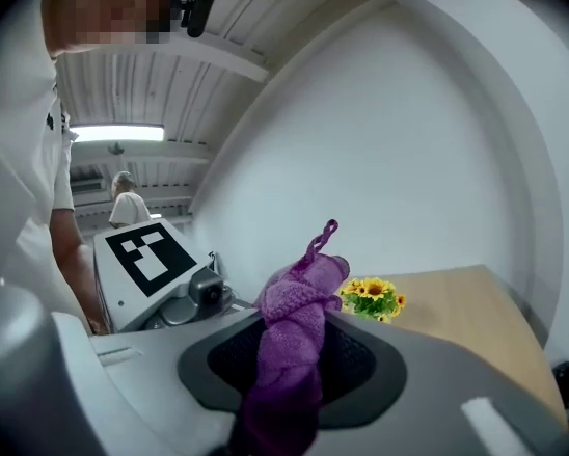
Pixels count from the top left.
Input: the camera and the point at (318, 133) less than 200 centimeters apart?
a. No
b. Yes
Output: b
